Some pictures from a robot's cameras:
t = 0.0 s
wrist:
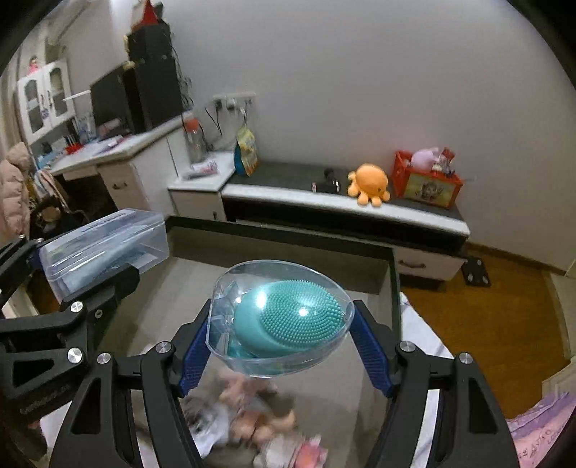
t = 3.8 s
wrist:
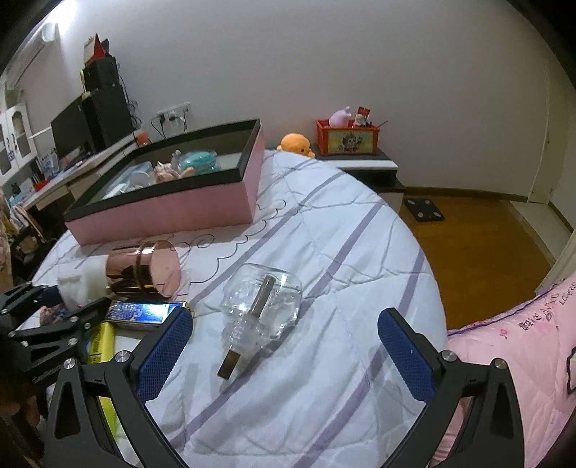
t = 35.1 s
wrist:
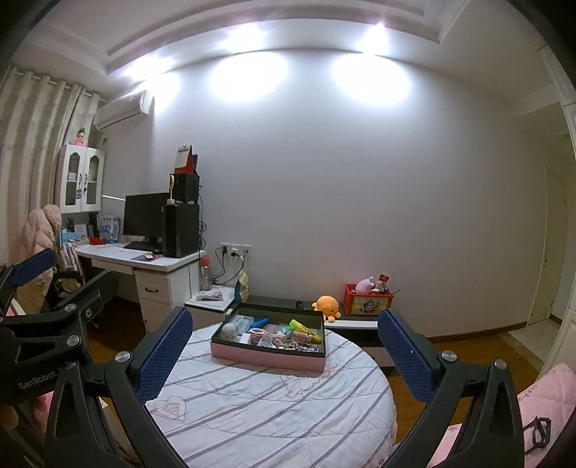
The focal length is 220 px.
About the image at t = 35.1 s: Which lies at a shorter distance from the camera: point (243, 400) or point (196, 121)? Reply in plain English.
The nearer one is point (243, 400).
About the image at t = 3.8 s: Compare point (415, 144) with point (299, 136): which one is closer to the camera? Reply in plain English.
The closer one is point (299, 136).
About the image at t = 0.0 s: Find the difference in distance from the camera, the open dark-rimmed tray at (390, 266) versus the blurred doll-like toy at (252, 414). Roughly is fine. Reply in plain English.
Depth difference is 9 centimeters.
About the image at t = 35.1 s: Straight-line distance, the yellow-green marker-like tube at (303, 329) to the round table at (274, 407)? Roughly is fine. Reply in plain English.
Looks like 26 centimeters.
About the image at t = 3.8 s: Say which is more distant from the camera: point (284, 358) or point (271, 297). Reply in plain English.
Point (271, 297) is more distant.
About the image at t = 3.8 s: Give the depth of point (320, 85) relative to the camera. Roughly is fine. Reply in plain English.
Point (320, 85) sits about 100 centimeters away.
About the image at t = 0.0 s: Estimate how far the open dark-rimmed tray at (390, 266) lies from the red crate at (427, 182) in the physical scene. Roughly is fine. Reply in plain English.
Roughly 86 centimeters.
